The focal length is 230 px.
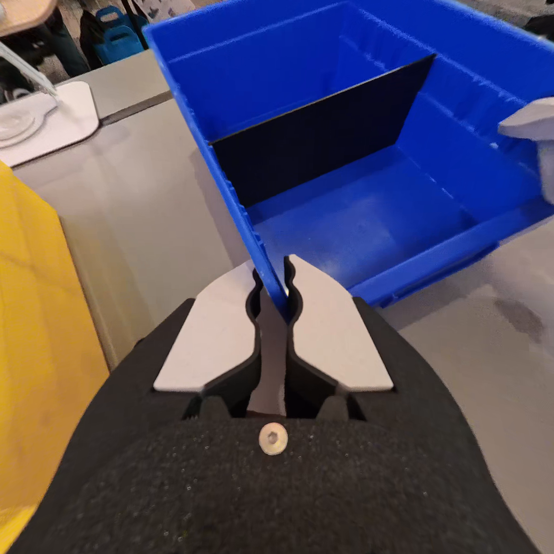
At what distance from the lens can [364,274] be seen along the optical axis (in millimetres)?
196

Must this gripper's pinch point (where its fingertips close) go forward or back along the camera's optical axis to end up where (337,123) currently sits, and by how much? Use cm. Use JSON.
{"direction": "forward", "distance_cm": 5.4}

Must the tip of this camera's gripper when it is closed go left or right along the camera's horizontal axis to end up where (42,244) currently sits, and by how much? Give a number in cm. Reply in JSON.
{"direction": "left", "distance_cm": 19.5}

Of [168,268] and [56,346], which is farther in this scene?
[168,268]

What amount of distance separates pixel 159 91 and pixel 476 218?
44.7 centimetres

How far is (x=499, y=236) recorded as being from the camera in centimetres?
14.0

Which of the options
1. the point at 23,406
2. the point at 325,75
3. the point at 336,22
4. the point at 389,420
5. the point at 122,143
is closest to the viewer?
the point at 389,420

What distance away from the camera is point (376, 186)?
9.11 inches

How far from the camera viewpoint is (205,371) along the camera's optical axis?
0.219 ft

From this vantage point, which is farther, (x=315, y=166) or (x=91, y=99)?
(x=91, y=99)

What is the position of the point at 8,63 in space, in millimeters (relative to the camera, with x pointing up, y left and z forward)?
(971, 1223, 1058)

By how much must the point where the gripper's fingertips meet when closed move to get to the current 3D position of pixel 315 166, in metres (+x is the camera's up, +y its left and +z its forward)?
(0.098, -0.039, 0.083)

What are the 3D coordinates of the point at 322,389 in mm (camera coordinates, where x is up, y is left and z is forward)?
(-33, -13, 67)

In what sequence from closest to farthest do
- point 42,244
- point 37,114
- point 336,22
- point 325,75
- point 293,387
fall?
point 293,387 → point 42,244 → point 336,22 → point 325,75 → point 37,114

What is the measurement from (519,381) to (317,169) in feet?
0.747

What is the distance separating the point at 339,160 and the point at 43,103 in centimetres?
46.3

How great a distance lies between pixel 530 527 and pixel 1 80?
7.701 ft

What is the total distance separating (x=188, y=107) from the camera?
16.3cm

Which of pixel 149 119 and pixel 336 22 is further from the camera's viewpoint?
pixel 149 119

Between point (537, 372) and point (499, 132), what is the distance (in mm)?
165

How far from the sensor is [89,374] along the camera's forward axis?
0.159 meters

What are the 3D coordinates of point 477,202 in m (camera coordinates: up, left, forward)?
(0.064, -0.172, 0.200)

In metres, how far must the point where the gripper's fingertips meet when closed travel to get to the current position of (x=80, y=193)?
0.280

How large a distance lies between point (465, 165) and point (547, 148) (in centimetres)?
6.3

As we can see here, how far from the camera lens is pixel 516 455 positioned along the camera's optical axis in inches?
5.48

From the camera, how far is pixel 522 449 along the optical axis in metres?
0.140

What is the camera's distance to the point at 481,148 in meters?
0.183
